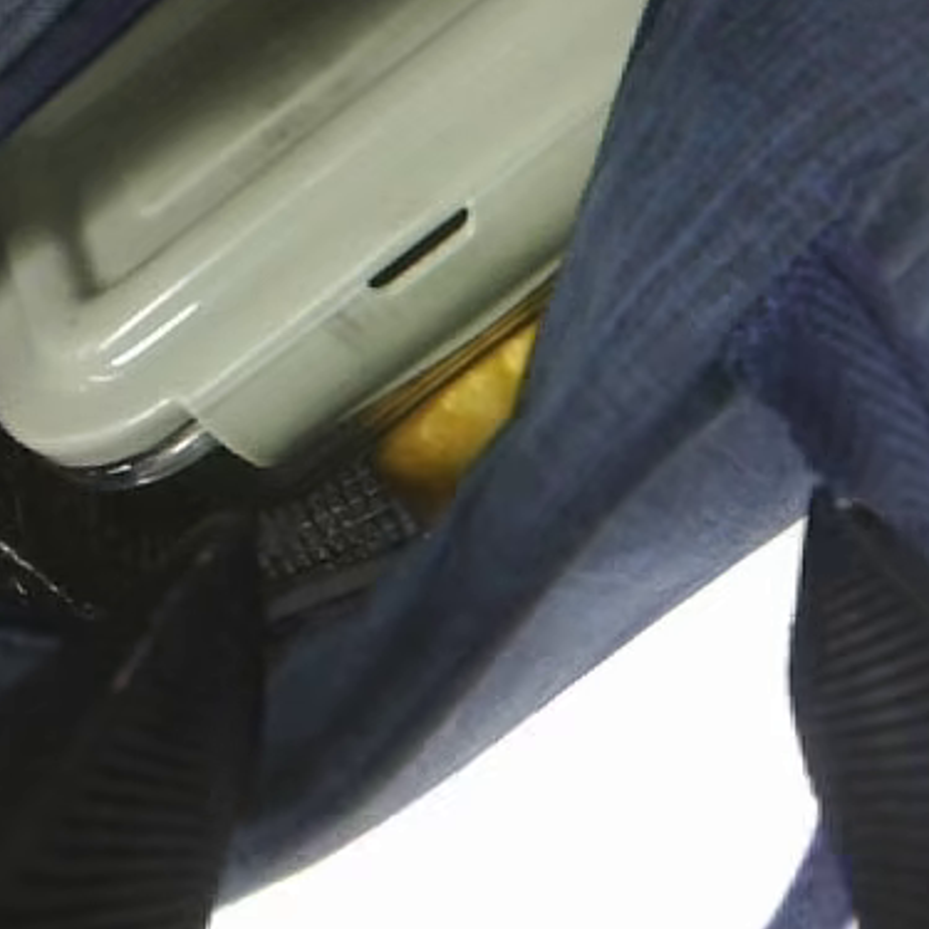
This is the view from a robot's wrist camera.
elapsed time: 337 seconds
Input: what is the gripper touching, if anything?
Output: some blue fabric
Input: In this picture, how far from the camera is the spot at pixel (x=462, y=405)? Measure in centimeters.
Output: 21.5 centimeters
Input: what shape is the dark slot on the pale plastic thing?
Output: long and narrow
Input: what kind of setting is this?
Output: it looks like the inside of an open blue fabric bag or something similar, with a bright white area beyond it.
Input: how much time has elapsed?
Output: 337 seconds
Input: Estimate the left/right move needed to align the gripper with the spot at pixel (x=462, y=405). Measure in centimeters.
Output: 1.0 centimeters left
